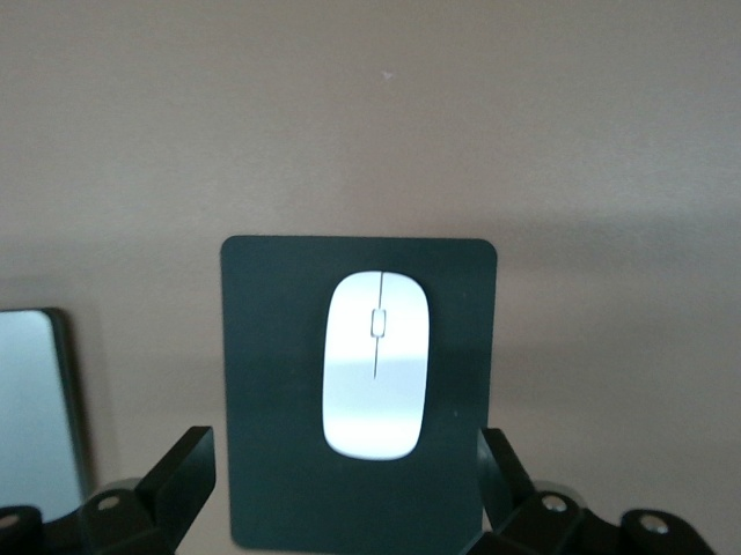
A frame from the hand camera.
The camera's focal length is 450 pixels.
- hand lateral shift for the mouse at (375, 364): right: 1 centimeter
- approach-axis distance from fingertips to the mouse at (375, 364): 9 centimeters
